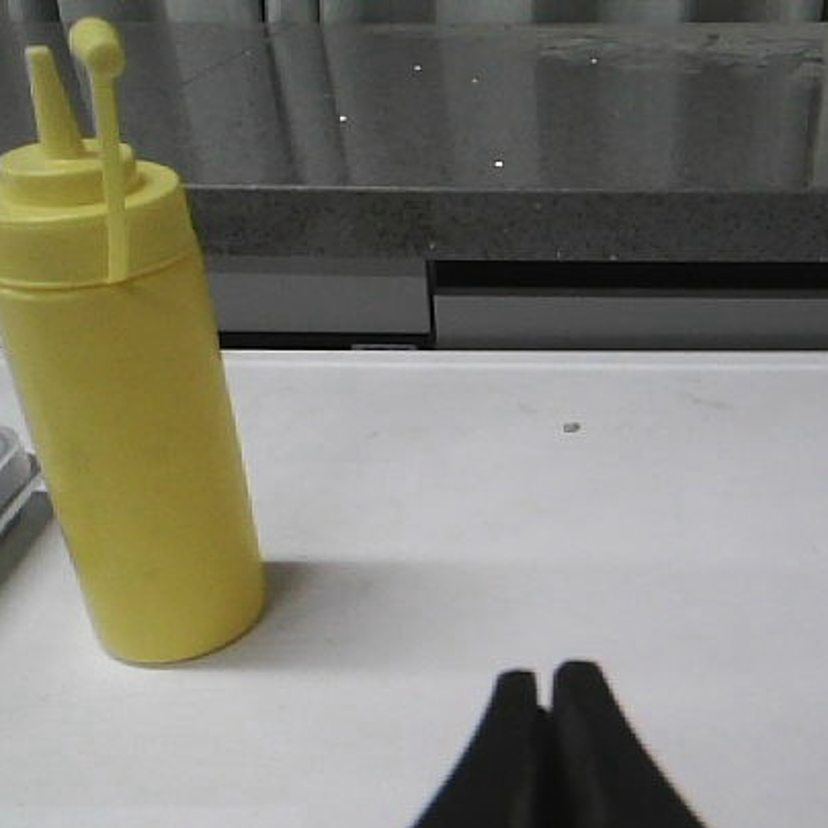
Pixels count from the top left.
> Distance of the bottle from the lens?
12.0 inches
> How long is the bottle in actual size?
7.9 inches
